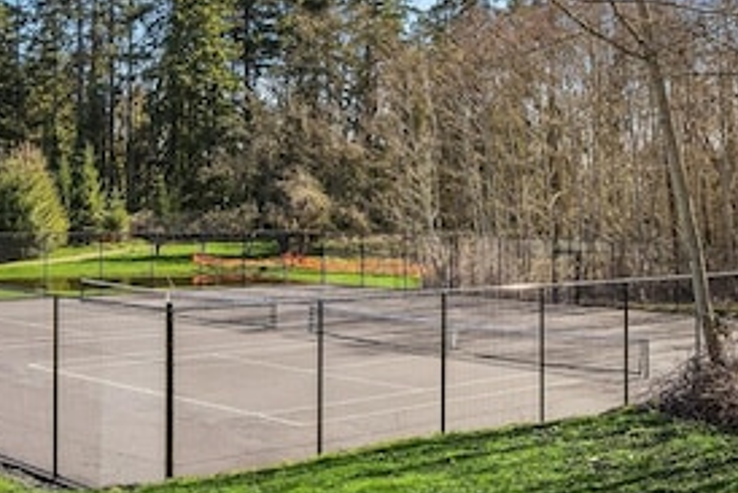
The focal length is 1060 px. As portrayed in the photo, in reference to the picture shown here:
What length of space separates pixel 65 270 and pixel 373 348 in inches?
645

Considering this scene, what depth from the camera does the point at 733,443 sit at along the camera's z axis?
7.24 metres

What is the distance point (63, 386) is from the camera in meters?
11.7

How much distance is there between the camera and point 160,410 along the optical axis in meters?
10.4

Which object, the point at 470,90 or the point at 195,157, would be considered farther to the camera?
the point at 195,157

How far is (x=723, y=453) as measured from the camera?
6892 mm

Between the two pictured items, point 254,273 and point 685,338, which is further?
point 254,273

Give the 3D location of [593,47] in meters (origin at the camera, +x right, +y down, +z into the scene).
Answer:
(4.26, -3.84, 20.79)

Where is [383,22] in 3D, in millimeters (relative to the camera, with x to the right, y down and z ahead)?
(479, -7758, 36646)

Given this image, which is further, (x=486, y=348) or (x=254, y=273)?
(x=254, y=273)

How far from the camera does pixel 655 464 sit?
6.64m

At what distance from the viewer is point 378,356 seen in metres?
15.3

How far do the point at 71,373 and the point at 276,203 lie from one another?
2651cm

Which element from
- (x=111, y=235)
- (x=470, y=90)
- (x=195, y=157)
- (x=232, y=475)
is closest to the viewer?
(x=232, y=475)

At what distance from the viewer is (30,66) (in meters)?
45.1

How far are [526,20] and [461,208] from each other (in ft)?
26.2

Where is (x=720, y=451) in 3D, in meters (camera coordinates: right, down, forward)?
(2.15, 1.26, 6.98)

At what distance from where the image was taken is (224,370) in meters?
13.6

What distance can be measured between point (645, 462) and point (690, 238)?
219cm

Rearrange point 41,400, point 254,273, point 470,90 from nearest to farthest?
point 41,400 → point 470,90 → point 254,273

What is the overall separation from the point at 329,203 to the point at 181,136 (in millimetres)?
11351

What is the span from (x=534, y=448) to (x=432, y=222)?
18.6 meters

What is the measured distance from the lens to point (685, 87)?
1527 cm
